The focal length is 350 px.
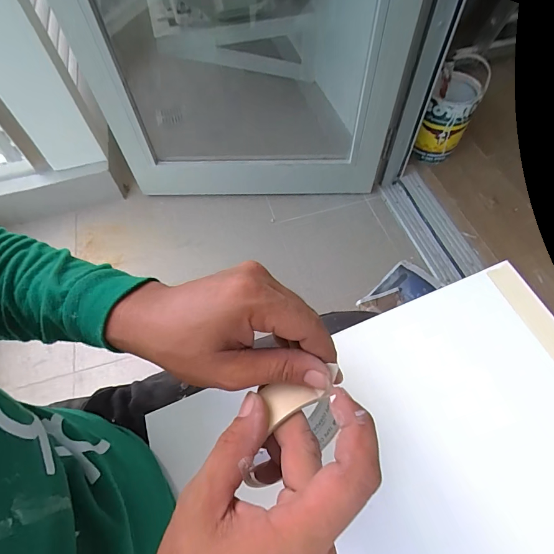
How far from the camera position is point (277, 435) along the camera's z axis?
0.681 feet

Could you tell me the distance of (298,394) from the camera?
8.65 inches

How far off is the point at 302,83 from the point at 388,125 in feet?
1.50

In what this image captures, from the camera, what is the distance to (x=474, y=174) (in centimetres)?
107.5

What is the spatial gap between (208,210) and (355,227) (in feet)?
1.56

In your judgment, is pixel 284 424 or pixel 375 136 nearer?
pixel 284 424

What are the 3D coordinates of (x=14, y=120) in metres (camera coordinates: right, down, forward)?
(-0.730, -0.434, 0.969)

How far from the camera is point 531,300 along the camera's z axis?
33.7 cm

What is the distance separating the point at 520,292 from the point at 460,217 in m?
0.76

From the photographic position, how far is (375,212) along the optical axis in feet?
3.52

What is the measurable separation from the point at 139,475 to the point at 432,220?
985mm

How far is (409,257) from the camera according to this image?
3.250 ft

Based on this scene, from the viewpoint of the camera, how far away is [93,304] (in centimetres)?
23.6

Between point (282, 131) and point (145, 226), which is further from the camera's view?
point (282, 131)

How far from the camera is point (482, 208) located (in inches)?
39.98

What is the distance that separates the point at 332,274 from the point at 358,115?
17.12 inches

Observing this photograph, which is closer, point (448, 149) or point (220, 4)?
point (220, 4)

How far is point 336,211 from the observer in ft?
3.55

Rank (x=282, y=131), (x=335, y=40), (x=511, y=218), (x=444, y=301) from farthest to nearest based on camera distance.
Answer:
(x=282, y=131), (x=335, y=40), (x=511, y=218), (x=444, y=301)

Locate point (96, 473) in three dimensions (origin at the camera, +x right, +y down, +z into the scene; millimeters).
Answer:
(-133, 144, 256)

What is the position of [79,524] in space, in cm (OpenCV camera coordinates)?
(-13.0, 16.2, 22.9)

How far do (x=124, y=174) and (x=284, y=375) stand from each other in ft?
3.57

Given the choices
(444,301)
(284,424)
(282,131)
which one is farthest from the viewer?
(282,131)
